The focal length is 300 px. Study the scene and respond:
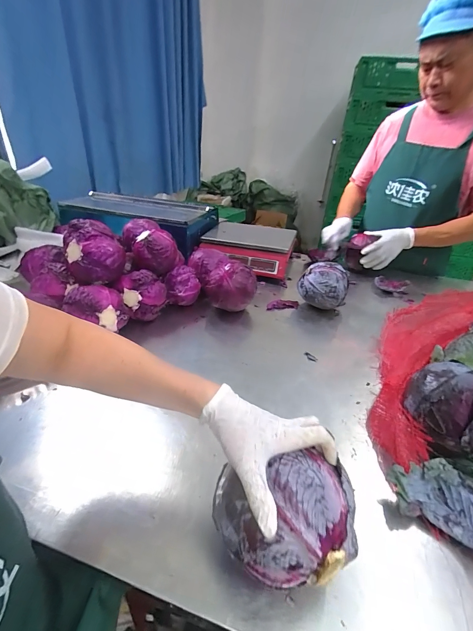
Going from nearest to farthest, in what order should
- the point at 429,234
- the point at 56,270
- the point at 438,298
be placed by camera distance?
the point at 56,270
the point at 438,298
the point at 429,234

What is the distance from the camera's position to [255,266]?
89.7 centimetres

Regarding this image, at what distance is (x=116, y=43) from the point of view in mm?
1020

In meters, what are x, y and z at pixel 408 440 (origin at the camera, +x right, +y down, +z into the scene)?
(0.233, 0.169, 0.407)

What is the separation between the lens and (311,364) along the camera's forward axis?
24.28 inches

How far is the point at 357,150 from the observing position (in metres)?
1.509

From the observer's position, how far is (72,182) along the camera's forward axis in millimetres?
1131

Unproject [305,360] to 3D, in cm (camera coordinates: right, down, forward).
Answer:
(14.6, 9.4, 63.0)

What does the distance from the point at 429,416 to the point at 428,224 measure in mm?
641

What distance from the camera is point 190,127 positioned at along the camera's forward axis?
154.5 centimetres

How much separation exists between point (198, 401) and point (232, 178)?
2253mm

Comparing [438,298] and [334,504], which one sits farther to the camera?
[438,298]

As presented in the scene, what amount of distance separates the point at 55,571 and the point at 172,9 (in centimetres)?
162.4

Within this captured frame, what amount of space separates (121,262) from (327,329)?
48.8 cm

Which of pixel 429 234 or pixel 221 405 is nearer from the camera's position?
pixel 221 405

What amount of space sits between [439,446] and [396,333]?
30.7 centimetres

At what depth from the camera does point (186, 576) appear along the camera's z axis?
1.048 feet

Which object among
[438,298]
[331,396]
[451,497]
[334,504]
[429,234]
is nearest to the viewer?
[334,504]

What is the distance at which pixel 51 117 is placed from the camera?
3.344 feet

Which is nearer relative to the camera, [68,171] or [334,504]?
[334,504]

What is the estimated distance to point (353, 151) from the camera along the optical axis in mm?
1522

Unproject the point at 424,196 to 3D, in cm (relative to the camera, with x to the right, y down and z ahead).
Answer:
(50.4, -32.0, 80.4)

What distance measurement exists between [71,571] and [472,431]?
51.5 centimetres
